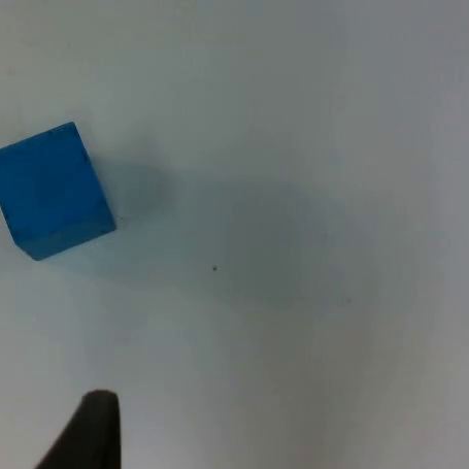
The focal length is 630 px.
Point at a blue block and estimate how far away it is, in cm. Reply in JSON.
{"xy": [45, 185], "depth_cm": 30.8}
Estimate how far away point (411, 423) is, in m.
0.329
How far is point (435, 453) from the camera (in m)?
0.325
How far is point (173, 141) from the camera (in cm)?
36.5
